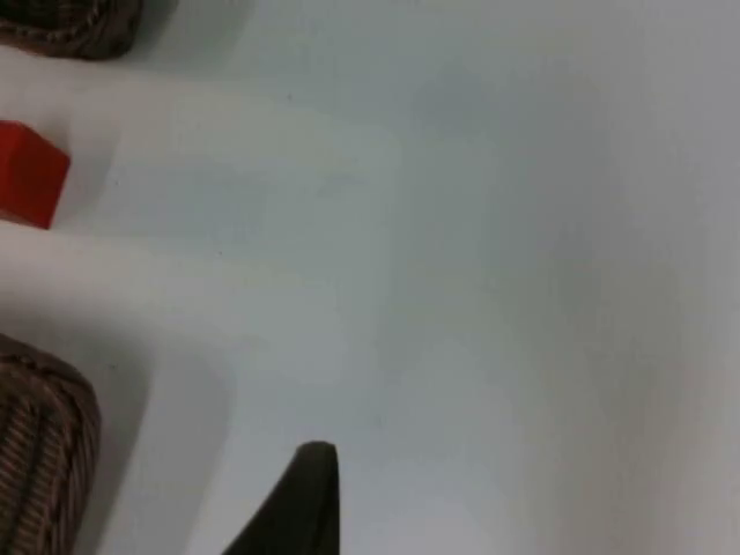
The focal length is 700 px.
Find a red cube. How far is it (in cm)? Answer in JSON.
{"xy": [31, 172], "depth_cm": 42.1}
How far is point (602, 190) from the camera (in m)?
0.40
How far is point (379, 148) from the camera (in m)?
0.43
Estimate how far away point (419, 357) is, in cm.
39.4
